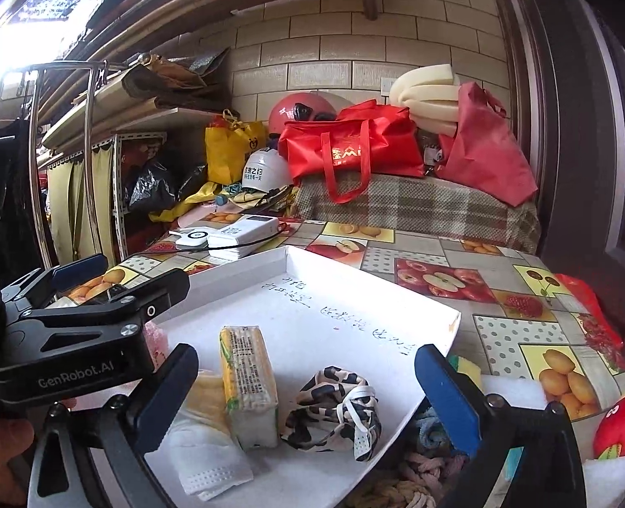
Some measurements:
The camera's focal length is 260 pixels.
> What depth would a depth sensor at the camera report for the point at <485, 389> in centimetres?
It's about 15.0cm away.
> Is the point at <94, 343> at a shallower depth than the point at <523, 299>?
yes
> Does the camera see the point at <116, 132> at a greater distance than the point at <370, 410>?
yes
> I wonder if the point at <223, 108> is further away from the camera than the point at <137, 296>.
yes
